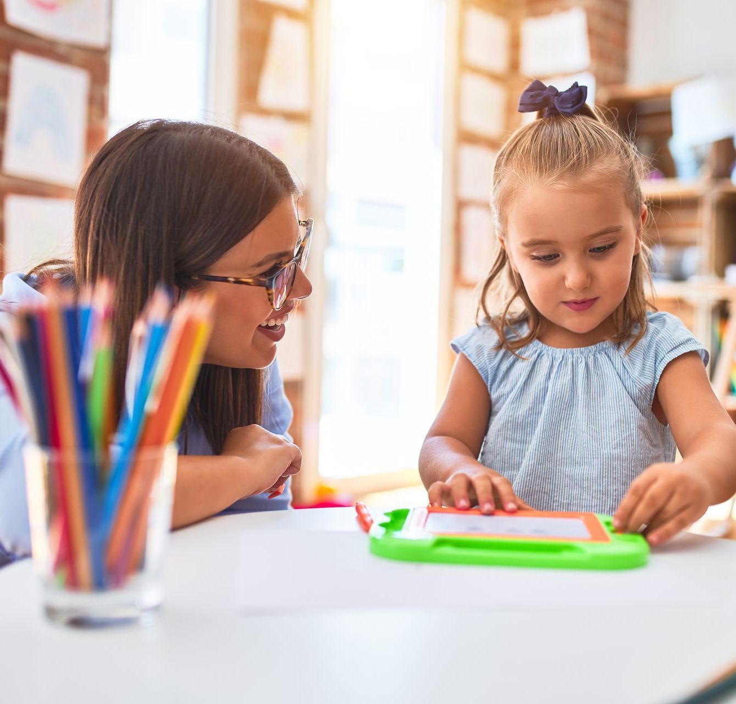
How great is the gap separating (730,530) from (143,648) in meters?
2.72

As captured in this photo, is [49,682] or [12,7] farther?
[12,7]

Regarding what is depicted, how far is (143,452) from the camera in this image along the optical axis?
17.8 inches

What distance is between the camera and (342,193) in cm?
348

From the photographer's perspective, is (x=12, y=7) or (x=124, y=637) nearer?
(x=124, y=637)

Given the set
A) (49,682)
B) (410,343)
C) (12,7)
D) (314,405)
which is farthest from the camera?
(410,343)

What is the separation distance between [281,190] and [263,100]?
210 cm

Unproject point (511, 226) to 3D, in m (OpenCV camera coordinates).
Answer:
(0.20, -0.18, 1.17)

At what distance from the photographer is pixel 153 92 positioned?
274cm

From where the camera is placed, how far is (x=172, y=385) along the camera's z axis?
0.44 metres

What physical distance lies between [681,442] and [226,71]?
7.71ft

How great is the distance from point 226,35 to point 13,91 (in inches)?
37.0

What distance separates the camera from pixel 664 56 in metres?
4.04

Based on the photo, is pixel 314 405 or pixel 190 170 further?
pixel 314 405

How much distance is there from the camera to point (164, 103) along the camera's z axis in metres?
2.77

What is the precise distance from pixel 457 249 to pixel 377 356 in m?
0.68

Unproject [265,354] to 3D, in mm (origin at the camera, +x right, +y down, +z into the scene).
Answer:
(-127, 3, 1025)

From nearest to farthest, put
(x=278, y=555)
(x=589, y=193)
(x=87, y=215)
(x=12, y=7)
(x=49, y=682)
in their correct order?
(x=49, y=682), (x=278, y=555), (x=87, y=215), (x=589, y=193), (x=12, y=7)

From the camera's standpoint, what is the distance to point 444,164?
3.87 meters

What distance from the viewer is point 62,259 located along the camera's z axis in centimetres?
116

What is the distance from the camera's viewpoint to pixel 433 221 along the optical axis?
3.88 metres

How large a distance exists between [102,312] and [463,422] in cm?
88

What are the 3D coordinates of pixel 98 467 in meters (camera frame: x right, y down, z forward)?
(-0.14, 0.06, 0.44)
